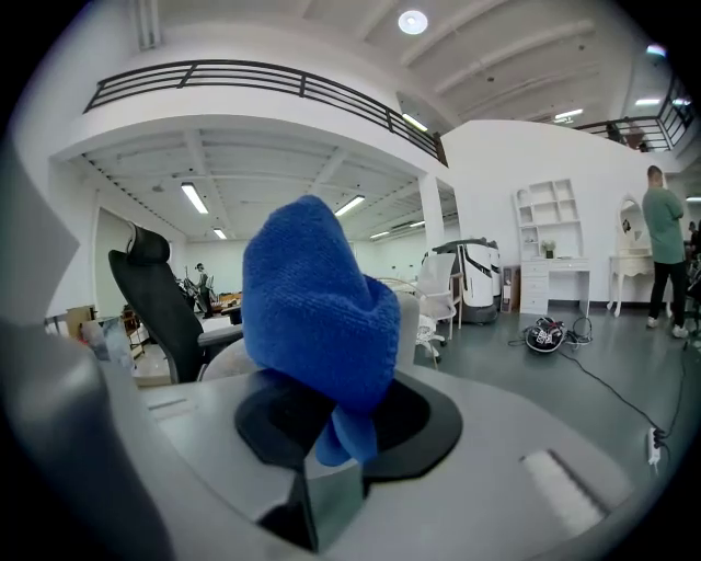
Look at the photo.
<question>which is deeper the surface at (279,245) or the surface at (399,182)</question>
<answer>The surface at (399,182)</answer>
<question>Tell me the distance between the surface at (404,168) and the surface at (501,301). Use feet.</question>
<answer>~8.4 ft</answer>
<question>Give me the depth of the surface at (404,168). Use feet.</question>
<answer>~7.6 ft</answer>
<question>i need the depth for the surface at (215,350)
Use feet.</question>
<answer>~2.3 ft</answer>
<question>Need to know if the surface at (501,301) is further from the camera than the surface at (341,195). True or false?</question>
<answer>False</answer>
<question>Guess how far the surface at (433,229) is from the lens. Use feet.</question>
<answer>~8.2 ft</answer>
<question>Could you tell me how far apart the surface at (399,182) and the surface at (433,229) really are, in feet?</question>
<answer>~4.9 ft</answer>
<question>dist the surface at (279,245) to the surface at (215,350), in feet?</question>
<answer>~3.5 ft</answer>
